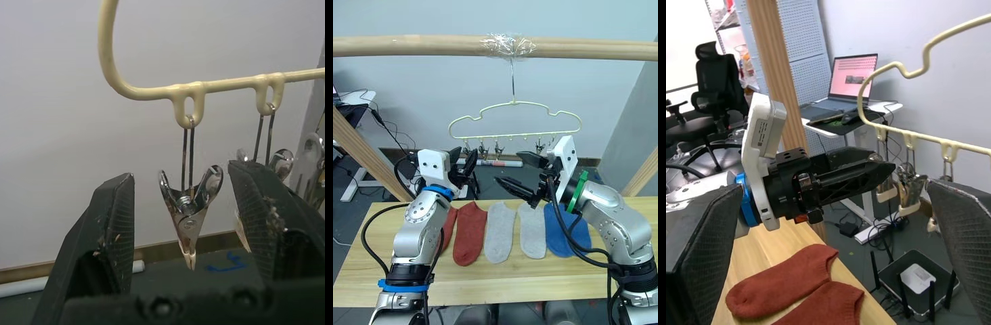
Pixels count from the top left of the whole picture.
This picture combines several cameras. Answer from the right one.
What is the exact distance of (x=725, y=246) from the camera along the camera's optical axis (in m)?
0.085

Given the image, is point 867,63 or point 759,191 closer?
point 759,191

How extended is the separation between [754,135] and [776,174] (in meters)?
0.042

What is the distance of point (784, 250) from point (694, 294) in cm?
43.7

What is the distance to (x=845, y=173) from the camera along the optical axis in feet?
0.790

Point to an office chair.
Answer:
(712,75)

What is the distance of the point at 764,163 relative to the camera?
222mm

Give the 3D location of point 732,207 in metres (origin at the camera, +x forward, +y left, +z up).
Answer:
(0.093, 0.035, -0.016)

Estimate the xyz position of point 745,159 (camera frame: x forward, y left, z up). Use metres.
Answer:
(0.214, 0.068, 0.003)

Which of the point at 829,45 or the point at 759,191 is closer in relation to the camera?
the point at 759,191

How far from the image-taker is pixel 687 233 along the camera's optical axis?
6.6 cm

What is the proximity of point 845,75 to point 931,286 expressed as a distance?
104.8 cm

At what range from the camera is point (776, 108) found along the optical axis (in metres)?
0.203

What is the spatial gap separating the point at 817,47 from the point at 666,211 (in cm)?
159.5

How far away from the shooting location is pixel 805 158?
0.235 m

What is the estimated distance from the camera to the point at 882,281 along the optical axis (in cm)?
110.1

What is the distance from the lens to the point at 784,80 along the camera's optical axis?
45.4 centimetres

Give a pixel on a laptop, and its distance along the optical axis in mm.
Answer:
(852, 75), 1354 mm

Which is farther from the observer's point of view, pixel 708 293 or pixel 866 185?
pixel 866 185
